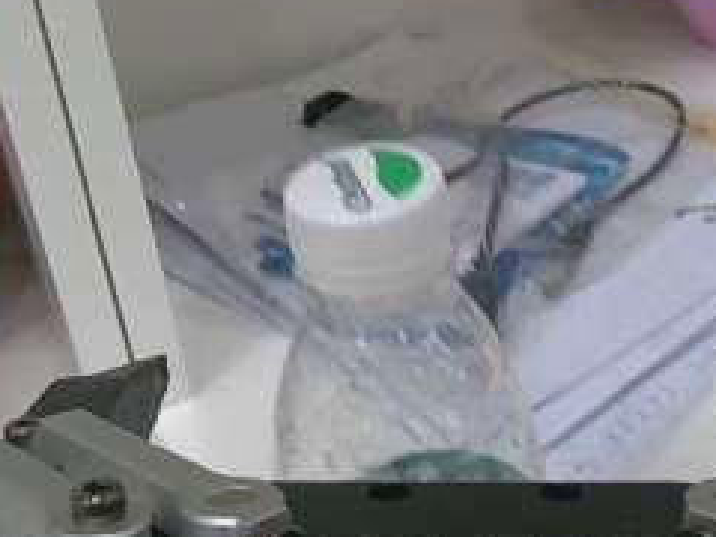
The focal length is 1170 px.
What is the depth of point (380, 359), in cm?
23.3
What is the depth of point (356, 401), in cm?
23.5
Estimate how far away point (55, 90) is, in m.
0.388
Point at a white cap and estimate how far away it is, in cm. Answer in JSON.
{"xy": [365, 210], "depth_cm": 22.2}
